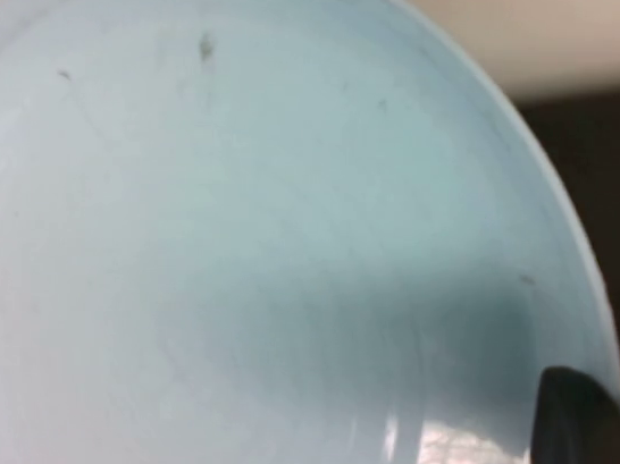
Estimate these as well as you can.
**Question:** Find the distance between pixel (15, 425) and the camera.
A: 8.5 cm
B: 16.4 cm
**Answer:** B

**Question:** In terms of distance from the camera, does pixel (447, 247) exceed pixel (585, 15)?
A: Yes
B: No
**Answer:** B

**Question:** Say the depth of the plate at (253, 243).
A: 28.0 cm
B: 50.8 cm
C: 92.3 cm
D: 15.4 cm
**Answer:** D

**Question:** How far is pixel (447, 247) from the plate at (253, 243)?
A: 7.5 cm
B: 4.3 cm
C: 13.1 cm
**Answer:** B

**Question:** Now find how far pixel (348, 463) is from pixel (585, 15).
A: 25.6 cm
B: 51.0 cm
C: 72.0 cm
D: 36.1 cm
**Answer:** D

